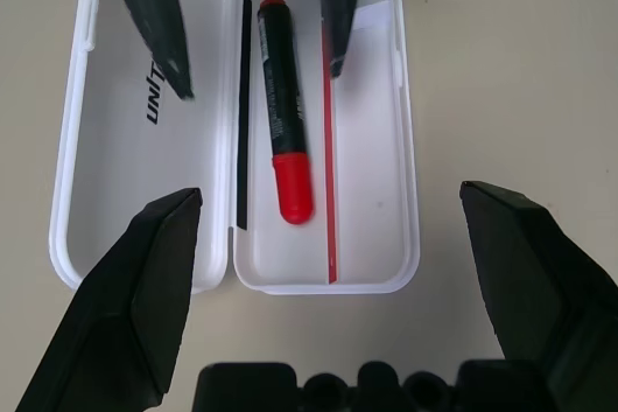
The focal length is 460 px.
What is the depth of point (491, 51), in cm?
21.1
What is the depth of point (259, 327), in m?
0.22
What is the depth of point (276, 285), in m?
0.22
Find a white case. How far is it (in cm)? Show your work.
Pixel: (123, 159)
Edge pixels: (66, 93), (409, 103)
Size in the image = √((409 − 66)² + (103 − 93)²) = 343 px
Actual size ≈ 14.6 cm
Depth = focal length × actual size / size in the image = 460 × 14.6 / 343 = 19.6 cm
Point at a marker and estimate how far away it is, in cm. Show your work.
Pixel: (290, 161)
Edge pixels: (269, 113), (301, 109)
Size in the image = √((301 − 269)² + (113 − 109)²) = 32 px
Actual size ≈ 1.6 cm
Depth = focal length × actual size / size in the image = 460 × 1.6 / 32 = 23.0 cm
